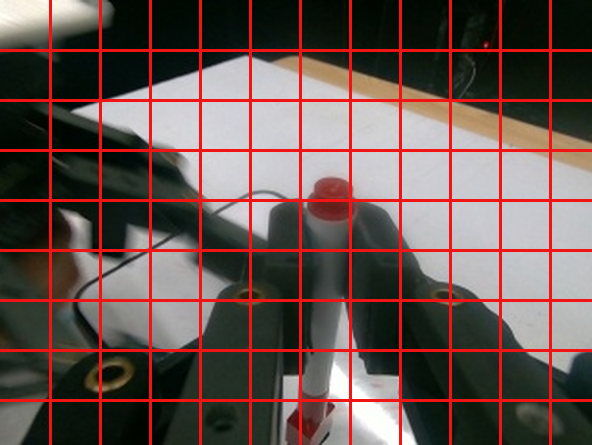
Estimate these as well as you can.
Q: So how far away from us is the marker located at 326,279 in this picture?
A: 96 mm.
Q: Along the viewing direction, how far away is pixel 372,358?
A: 81 mm.
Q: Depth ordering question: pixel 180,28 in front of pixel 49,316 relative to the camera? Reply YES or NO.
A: NO.
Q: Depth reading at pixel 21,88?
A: 127 mm.
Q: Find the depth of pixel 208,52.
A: 1173 mm.
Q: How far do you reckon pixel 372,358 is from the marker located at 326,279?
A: 22 mm.
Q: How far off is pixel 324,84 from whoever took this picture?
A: 498 mm.
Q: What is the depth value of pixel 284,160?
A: 360 mm.
